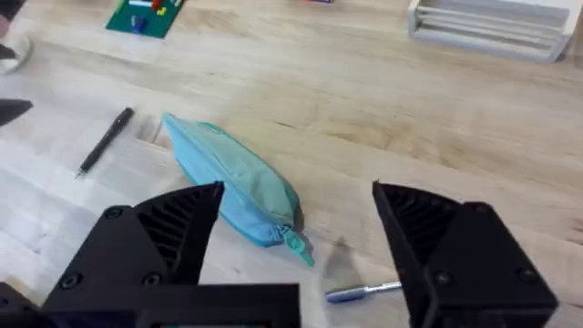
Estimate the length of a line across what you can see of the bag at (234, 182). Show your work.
Real span ≈ 25.3 cm
Opposite edges: (161, 119), (311, 248)
Span in pixels = √((311 - 161)² + (248 - 119)²) = 198 px
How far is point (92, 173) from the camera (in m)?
0.560
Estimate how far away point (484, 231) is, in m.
0.125
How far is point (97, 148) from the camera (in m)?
0.572
